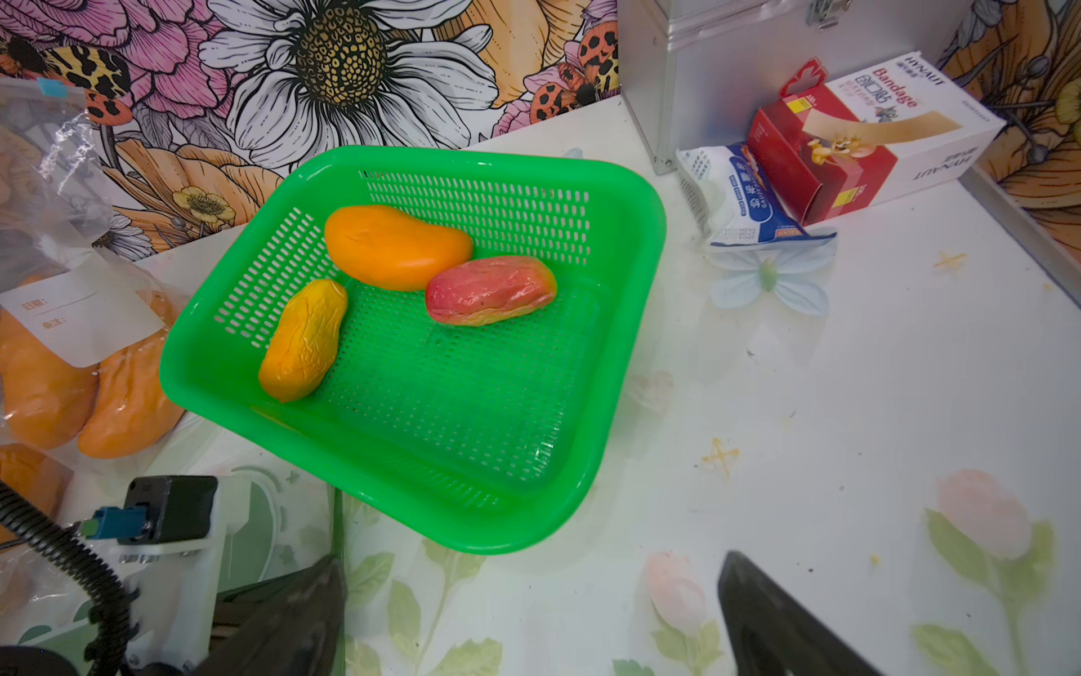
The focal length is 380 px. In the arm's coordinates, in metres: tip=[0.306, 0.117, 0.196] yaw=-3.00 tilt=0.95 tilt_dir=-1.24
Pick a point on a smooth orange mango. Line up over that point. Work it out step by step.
Smooth orange mango: at (397, 248)
Going straight down, the gripper lands at: (599, 563)
Error right in the picture ≈ -0.164 m
Error up in the picture ≈ 0.239 m
Picture right, in the arm's axes = (cos(yaw), sin(yaw)) = (cos(-3.00), sin(-3.00)) = (-0.990, -0.141)
Picture up, in the arm's axes = (-sin(yaw), cos(yaw)) = (0.141, -0.990)
Move = error right · picture right + error up · picture up = -0.164 · (-0.990, -0.141) + 0.239 · (0.141, -0.990) = (0.196, -0.213) m
Target = tip + move = (0.306, 0.117) + (0.196, -0.213) = (0.502, -0.096) m
Length of the move = √(0.196² + (-0.213)²) = 0.289 m
Lined up before moving (within 0.02 m)? 0.289 ≥ 0.02, so no
